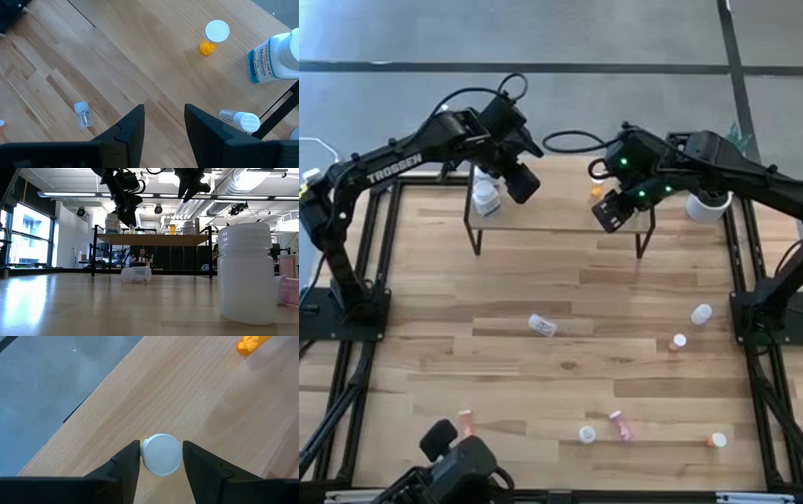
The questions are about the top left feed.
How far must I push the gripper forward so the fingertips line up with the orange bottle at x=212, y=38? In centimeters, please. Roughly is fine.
8 centimeters
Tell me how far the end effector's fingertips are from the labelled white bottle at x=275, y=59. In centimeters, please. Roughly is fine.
14 centimeters
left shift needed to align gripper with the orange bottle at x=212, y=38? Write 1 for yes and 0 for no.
0
